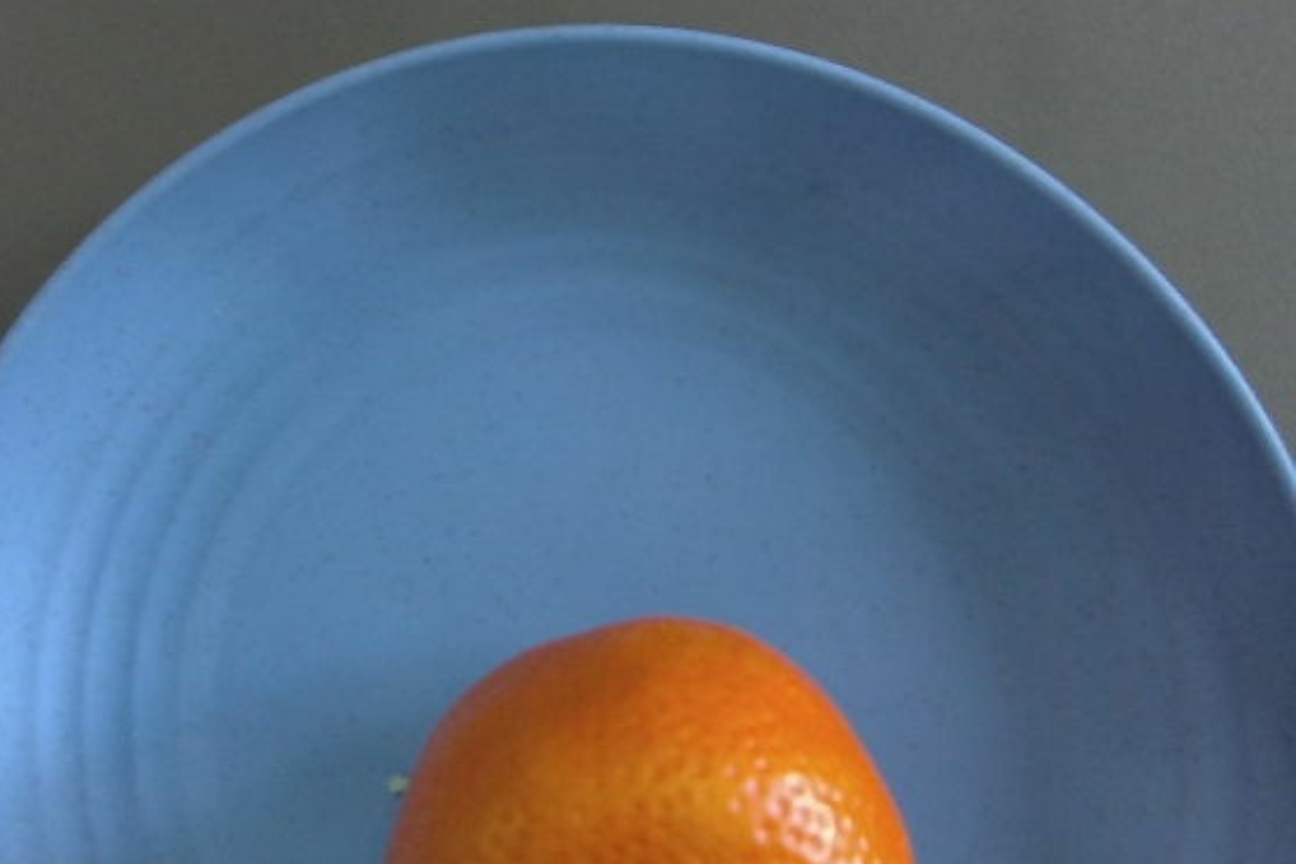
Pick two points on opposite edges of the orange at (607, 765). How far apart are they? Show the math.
Actual size: about 5.8 cm
Edge pixels: (418, 765), (872, 765)
Size in pixels = 872 - 418 = 454 px
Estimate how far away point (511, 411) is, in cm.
19.5
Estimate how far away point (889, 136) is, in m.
0.173
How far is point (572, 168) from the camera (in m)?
0.187
